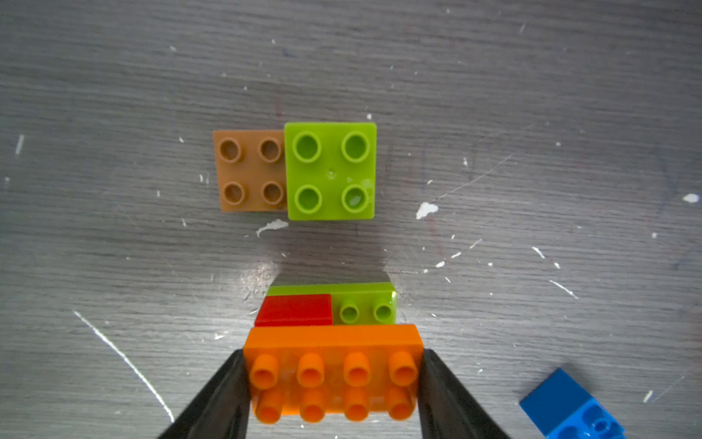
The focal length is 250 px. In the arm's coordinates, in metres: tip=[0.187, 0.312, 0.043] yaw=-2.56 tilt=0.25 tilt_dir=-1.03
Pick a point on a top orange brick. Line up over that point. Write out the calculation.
Top orange brick: pixel (333, 373)
Where the gripper would land: (343, 360)
Gap right in the image: about -0.004 m
Gap up in the image: about 0.001 m
Image right, in the arm's axes = (cos(yaw), sin(yaw)) = (cos(-2.56), sin(-2.56)) = (-0.836, -0.549)
Image up, in the arm's axes = (-sin(yaw), cos(yaw)) = (0.549, -0.836)
Move = gap right * image right + gap up * image up = -0.004 * (-0.836, -0.549) + 0.001 * (0.549, -0.836) = (0.004, 0.001) m
New position = tip + move = (0.187, 0.312) + (0.004, 0.001) = (0.191, 0.313) m
Length of the move = sqrt(0.004^2 + 0.001^2) = 0.004 m
Lined up before moving (within 0.02 m)? 0.004 < 0.02, so yes
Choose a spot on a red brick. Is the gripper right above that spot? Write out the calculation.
Red brick: pixel (293, 309)
Where the gripper would land: (343, 360)
Gap right in the image: about -0.023 m
Gap up in the image: about 0.011 m
Image right, in the arm's axes = (cos(yaw), sin(yaw)) = (cos(-2.56), sin(-2.56)) = (-0.836, -0.549)
Image up, in the arm's axes = (-sin(yaw), cos(yaw)) = (0.549, -0.836)
Move = gap right * image right + gap up * image up = -0.023 * (-0.836, -0.549) + 0.011 * (0.549, -0.836) = (0.025, 0.003) m
New position = tip + move = (0.187, 0.312) + (0.025, 0.003) = (0.212, 0.315) m
Length of the move = sqrt(0.025^2 + 0.003^2) = 0.025 m
Lined up (within 0.02 m)? 0.025 >= 0.02, so no
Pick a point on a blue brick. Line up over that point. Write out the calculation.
Blue brick: pixel (573, 413)
Where the gripper would land: (343, 360)
Gap right in the image: about 0.118 m
Gap up in the image: about -0.046 m
Image right, in the arm's axes = (cos(yaw), sin(yaw)) = (cos(-2.56), sin(-2.56)) = (-0.836, -0.549)
Image up, in the arm's axes = (-sin(yaw), cos(yaw)) = (0.549, -0.836)
Move = gap right * image right + gap up * image up = 0.118 * (-0.836, -0.549) + (-0.046) * (0.549, -0.836) = (-0.124, -0.026) m
New position = tip + move = (0.187, 0.312) + (-0.124, -0.026) = (0.063, 0.286) m
Length of the move = sqrt((-0.124)^2 + (-0.026)^2) = 0.127 m
Lined up before moving (within 0.02 m)? 0.127 >= 0.02, so no
